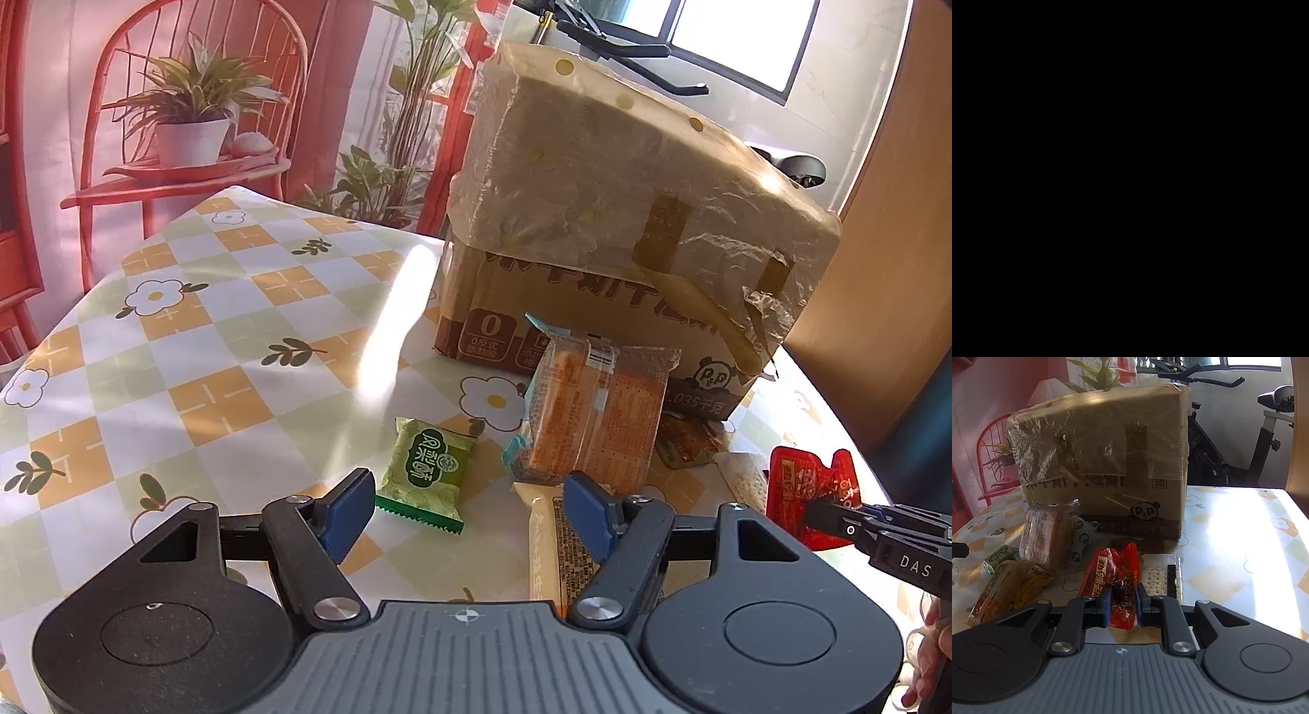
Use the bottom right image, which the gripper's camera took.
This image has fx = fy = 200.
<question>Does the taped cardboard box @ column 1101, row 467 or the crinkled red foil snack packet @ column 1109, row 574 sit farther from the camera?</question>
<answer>taped cardboard box</answer>
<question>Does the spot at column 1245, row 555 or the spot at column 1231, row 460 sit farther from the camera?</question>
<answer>spot at column 1231, row 460</answer>
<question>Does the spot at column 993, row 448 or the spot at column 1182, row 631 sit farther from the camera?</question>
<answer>spot at column 993, row 448</answer>
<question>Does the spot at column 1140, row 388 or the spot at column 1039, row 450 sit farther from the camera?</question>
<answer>spot at column 1039, row 450</answer>
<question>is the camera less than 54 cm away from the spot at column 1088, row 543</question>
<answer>Yes</answer>
